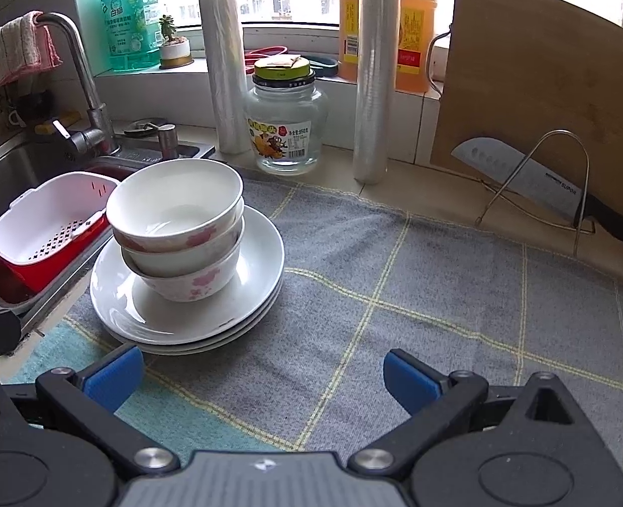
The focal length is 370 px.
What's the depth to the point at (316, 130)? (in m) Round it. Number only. 0.48
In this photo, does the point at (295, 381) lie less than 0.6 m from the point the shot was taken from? yes
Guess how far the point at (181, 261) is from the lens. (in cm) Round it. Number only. 26
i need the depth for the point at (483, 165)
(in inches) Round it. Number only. 16
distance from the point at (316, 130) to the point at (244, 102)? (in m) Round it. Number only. 0.10
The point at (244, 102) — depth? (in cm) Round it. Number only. 47
